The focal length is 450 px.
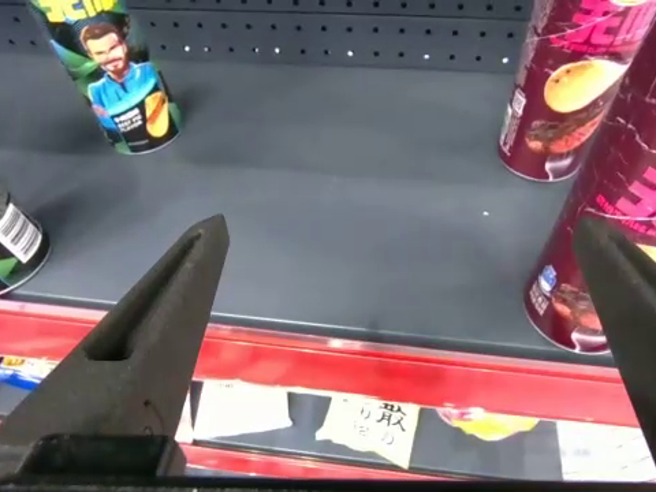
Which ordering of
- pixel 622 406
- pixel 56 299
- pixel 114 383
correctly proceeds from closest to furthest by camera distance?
1. pixel 114 383
2. pixel 622 406
3. pixel 56 299

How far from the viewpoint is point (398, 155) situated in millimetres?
372

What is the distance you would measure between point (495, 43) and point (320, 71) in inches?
6.84

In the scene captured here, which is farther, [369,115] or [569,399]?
[369,115]

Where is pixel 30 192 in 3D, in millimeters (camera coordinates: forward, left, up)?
(384, 240, 44)

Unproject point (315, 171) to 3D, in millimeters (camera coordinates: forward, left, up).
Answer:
(366, 10, 60)

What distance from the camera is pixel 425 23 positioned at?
416 millimetres

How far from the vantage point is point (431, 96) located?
42.3cm

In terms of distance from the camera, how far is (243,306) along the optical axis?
0.291 meters

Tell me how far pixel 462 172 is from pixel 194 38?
310 millimetres

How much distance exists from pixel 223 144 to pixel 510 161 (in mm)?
240

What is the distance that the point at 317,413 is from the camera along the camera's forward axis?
2.157 ft

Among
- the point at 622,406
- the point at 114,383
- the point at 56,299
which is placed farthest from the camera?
the point at 56,299

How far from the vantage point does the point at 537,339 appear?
0.841 feet

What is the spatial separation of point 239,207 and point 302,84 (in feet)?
0.563

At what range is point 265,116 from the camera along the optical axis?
1.375 feet

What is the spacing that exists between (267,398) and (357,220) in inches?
16.65

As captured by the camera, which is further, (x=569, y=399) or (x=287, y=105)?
(x=287, y=105)

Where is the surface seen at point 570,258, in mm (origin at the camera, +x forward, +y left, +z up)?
(208, -117, -6)

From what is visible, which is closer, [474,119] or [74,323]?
[74,323]

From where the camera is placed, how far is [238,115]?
0.423 meters

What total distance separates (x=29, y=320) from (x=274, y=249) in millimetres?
164

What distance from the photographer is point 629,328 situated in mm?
92
